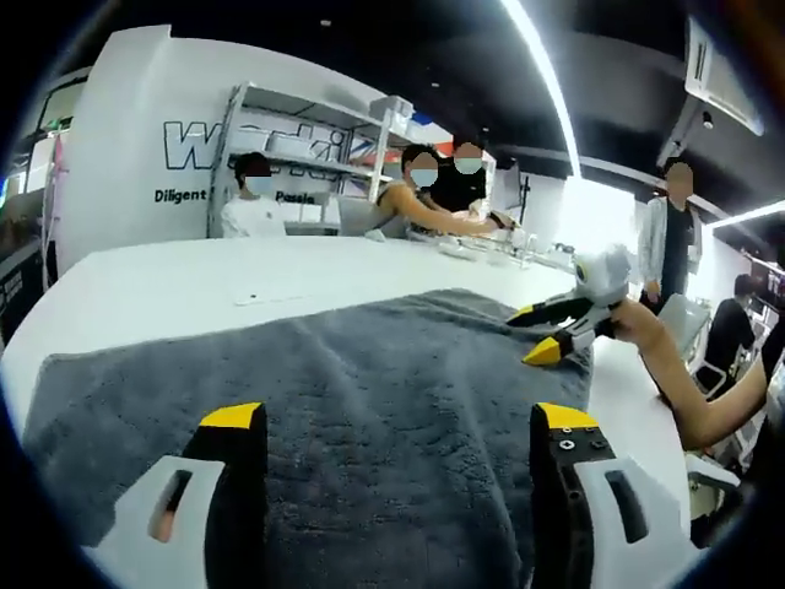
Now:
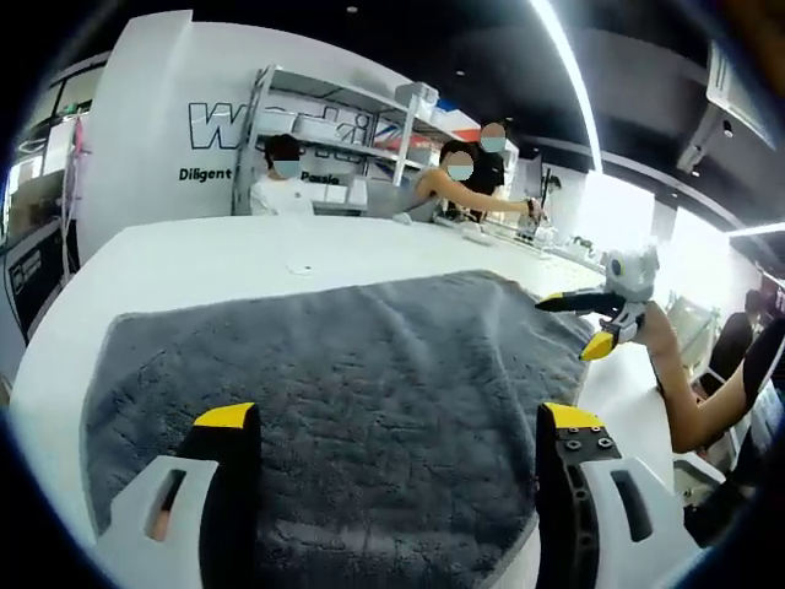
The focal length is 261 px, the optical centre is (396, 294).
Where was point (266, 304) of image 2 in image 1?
[196, 345]
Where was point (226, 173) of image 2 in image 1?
[201, 194]
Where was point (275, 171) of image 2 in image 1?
[247, 190]
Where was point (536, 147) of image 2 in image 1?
[513, 157]
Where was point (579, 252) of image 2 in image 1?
[562, 258]
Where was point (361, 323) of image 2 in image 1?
[297, 368]
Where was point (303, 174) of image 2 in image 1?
[278, 194]
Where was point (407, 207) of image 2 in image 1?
[376, 225]
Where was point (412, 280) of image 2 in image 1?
[373, 306]
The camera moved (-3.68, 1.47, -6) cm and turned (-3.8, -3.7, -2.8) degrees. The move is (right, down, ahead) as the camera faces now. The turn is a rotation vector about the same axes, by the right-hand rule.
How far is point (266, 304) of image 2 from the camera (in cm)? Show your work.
In image 1: (196, 345)
Lens distortion: too large to triangulate
Estimated depth ≈ 26.8 cm
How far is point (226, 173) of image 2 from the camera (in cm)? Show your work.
In image 1: (201, 194)
Lens distortion: too large to triangulate
Estimated depth ≈ 183.0 cm
